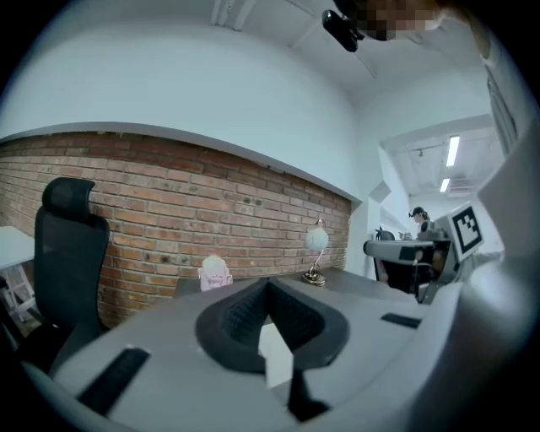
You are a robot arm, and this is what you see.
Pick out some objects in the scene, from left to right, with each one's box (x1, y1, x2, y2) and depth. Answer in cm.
pink toy figure: [198, 256, 233, 292], 43.6 cm
table lamp: [302, 218, 329, 286], 66.5 cm

